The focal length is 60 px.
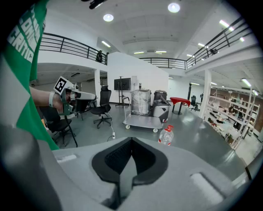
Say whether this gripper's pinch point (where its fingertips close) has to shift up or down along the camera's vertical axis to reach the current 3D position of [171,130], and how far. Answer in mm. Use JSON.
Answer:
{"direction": "down", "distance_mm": 373}

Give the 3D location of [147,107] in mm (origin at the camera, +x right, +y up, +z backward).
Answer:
(576, -24, -2184)

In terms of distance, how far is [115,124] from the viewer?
1.943m

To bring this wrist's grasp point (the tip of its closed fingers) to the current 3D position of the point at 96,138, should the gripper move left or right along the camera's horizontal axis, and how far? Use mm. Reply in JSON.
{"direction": "left", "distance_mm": 840}

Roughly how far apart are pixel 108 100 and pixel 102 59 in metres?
3.797

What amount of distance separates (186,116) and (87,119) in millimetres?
4442

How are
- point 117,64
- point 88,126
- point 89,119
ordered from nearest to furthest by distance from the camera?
1. point 88,126
2. point 89,119
3. point 117,64

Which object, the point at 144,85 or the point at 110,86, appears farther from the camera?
the point at 110,86

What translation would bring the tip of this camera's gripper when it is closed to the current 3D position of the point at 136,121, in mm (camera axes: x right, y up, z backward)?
(142, -366, -1693)

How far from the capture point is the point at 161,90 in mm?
2639

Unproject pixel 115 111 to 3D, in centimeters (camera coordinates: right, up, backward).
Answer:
(-87.0, -20.1, -307.9)

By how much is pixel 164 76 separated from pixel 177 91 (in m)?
3.394

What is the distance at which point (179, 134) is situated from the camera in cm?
140.8

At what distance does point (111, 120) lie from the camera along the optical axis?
2.177m

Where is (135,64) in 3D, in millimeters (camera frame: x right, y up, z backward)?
(197, 2480, -3254)

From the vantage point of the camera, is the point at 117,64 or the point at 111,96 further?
the point at 111,96

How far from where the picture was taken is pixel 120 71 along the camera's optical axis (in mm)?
3662

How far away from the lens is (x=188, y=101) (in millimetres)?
2226

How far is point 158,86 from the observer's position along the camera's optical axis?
126.04 inches

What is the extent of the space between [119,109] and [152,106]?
74.40 inches

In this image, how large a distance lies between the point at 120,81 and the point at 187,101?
3620 mm

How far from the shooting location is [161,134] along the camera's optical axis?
1.020 m

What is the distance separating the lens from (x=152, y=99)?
352.1cm

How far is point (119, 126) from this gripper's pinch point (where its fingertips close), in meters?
1.822

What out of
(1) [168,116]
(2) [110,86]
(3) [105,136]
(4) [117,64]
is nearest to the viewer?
(3) [105,136]

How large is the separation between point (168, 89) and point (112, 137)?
20.154 feet
